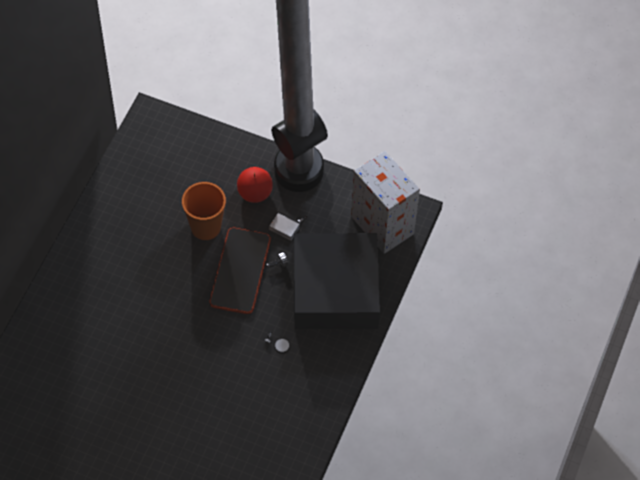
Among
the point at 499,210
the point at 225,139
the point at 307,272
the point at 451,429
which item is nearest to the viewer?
the point at 307,272

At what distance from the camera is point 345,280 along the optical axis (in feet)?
9.47

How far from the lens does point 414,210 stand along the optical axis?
292.3 centimetres

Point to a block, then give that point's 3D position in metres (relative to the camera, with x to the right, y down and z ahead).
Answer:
(284, 226), at (-0.062, -0.024, 2.989)

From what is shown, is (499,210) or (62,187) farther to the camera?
(499,210)

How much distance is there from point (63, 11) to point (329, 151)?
1.15 metres

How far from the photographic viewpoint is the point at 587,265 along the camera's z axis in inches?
147.12

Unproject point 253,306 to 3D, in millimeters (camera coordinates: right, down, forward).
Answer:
(-114, 114, 2919)

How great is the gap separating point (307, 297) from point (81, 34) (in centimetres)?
60.1

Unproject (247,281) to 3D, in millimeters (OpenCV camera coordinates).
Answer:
(-125, 72, 2942)

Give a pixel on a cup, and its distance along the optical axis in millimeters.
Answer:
(204, 209), 2998 millimeters

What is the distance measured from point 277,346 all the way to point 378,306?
0.18 m

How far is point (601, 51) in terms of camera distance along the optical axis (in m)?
4.02

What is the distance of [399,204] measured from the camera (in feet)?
9.39

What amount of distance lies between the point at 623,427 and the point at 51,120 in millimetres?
1385

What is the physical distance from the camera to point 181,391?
112.11 inches

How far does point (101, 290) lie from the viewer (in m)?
2.94

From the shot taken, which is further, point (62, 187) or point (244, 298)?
point (62, 187)

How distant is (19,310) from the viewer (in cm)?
291.6
